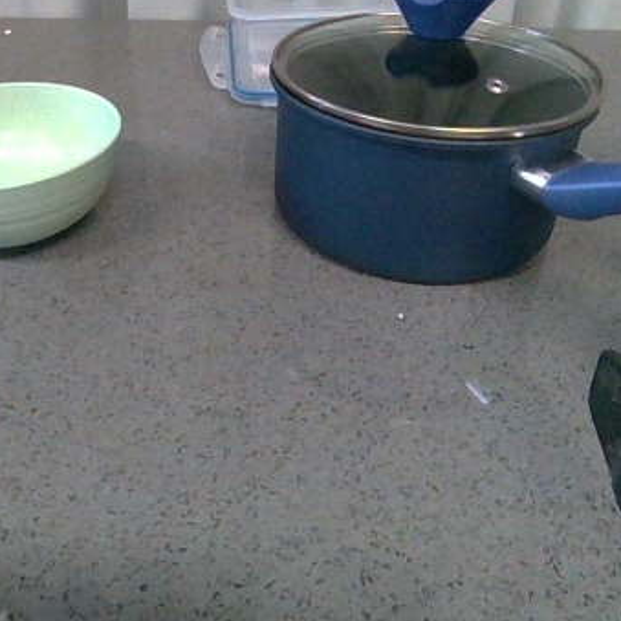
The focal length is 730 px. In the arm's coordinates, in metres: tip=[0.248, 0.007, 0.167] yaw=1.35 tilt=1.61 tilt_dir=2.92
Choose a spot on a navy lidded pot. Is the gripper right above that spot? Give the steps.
Navy lidded pot: at (427, 169)
Spot straight below the gripper: below the image
Error right in the image ≈ 0.083 m
Error up in the image ≈ 0.218 m
Image right, in the arm's axes = (cos(yaw), sin(yaw)) = (cos(1.35), sin(1.35)) = (0.219, 0.976)
Image up, in the arm's axes = (-sin(yaw), cos(yaw)) = (-0.976, 0.219)
Move = error right * image right + error up * image up = 0.083 * (0.219, 0.976) + 0.218 * (-0.976, 0.219) = (-0.195, 0.129) m
New position = tip + move = (0.248, 0.007) + (-0.195, 0.129) = (0.053, 0.136) m
Length of the move = sqrt((-0.195)^2 + 0.129^2) = 0.234 m
Lined up (within 0.02 m)? 0.234 >= 0.02, so no
